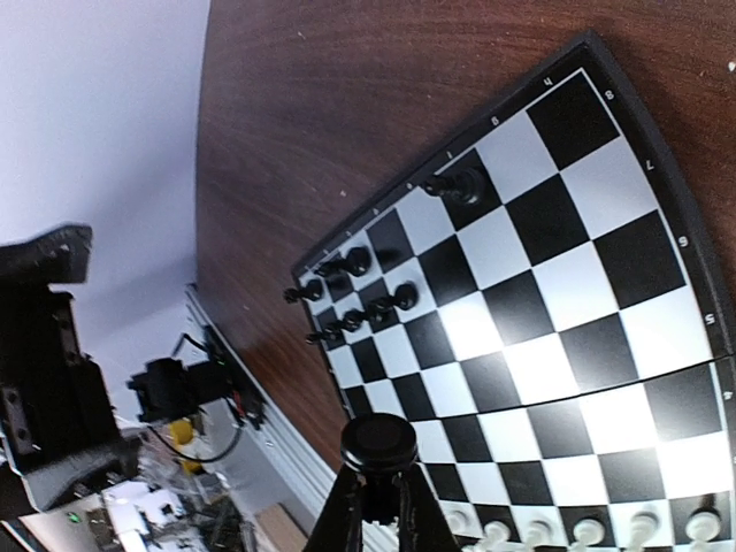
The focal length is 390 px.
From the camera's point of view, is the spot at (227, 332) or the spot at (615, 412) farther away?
the spot at (227, 332)
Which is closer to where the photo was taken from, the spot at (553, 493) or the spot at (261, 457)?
the spot at (553, 493)
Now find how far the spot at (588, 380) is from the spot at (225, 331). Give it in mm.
506 millimeters
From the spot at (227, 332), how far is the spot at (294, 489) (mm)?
244 millimeters
